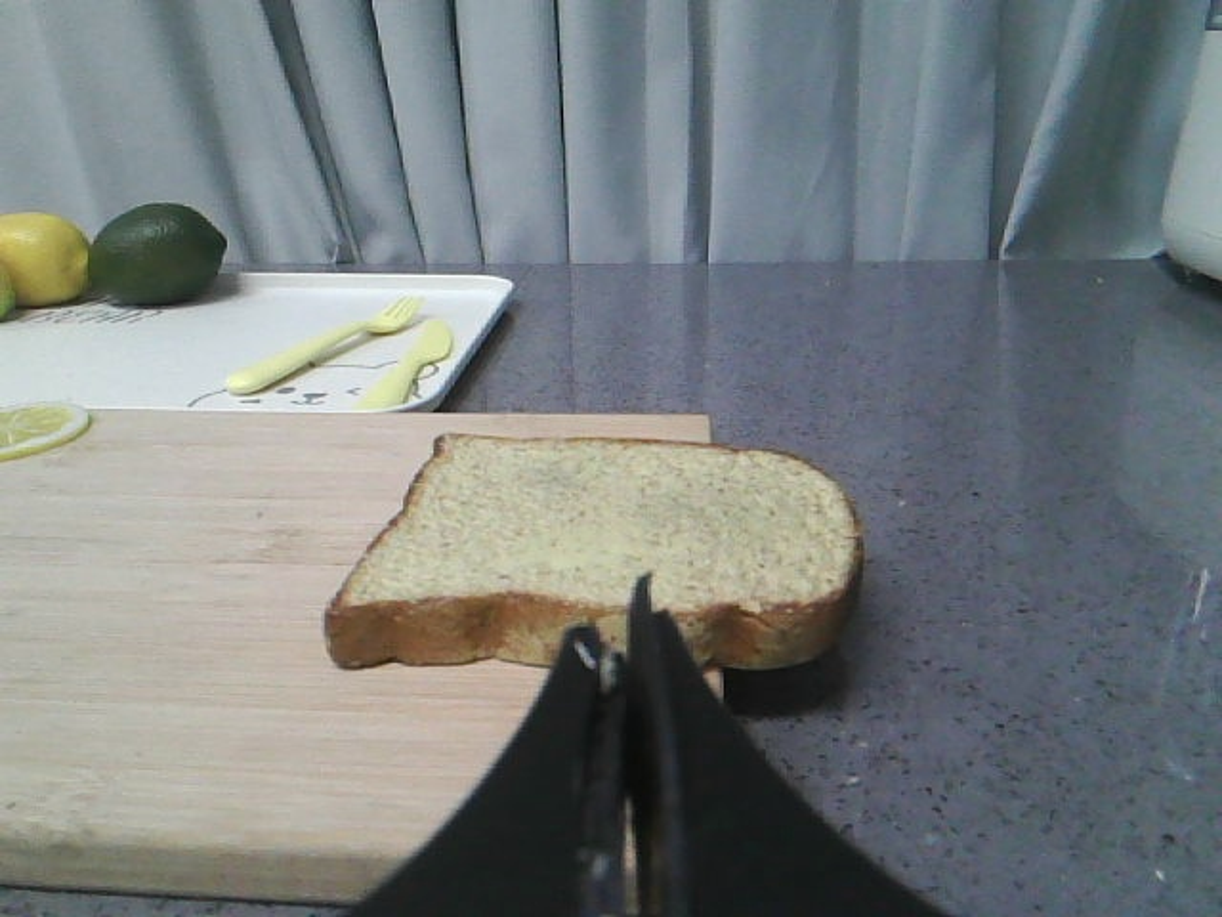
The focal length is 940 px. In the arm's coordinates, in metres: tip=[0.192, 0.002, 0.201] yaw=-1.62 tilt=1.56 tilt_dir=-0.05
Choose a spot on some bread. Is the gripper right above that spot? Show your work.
Bread: pixel (611, 543)
Spot straight below the gripper: below the picture
Gap right in the picture ≈ -0.004 m
Gap up in the picture ≈ 0.143 m
Picture right, in the arm's axes = (cos(yaw), sin(yaw)) = (cos(-1.62), sin(-1.62)) = (-0.049, -0.999)
Picture up, in the arm's axes = (-sin(yaw), cos(yaw)) = (0.999, -0.049)
Move = gap right × picture right + gap up × picture up = -0.004 × (-0.049, -0.999) + 0.143 × (0.999, -0.049) = (0.143, -0.003) m
New position = tip + move = (0.192, 0.002) + (0.143, -0.003) = (0.335, -0.001) m
Length of the move = √(0.143² + (-0.003)²) = 0.143 m
Lined up (within 0.02 m)? 0.143 ≥ 0.02, so no
